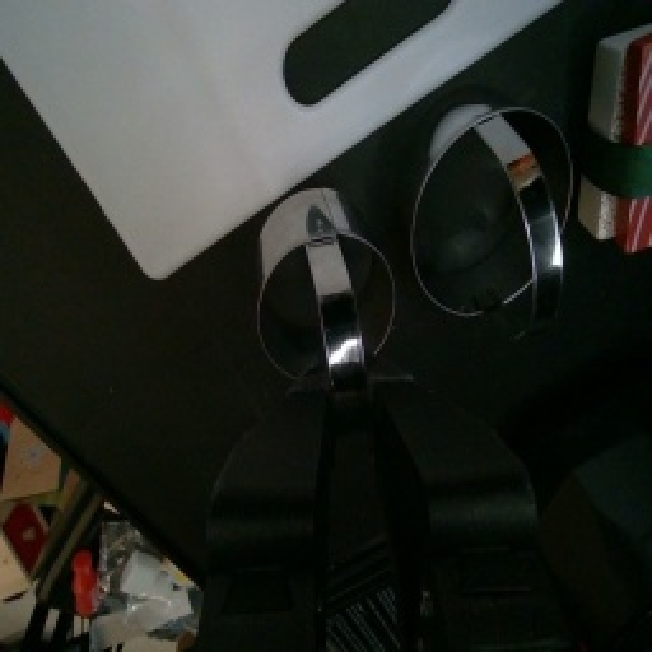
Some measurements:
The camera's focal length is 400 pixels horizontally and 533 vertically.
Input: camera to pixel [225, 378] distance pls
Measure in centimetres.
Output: 23.9 centimetres
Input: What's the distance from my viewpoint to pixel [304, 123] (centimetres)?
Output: 18.4 centimetres
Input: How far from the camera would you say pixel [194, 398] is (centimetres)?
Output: 24.1 centimetres
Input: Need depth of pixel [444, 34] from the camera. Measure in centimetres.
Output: 18.0 centimetres
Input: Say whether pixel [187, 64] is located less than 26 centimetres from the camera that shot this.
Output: yes
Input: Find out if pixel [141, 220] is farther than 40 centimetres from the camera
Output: no
